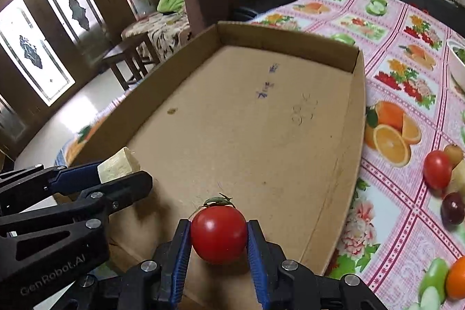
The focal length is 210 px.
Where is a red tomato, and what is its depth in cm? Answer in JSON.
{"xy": [218, 228], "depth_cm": 10.7}
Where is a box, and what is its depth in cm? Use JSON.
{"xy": [254, 114], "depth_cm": 19.4}
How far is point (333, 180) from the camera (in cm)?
14.5
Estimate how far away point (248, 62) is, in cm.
24.5
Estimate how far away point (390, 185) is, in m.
0.134
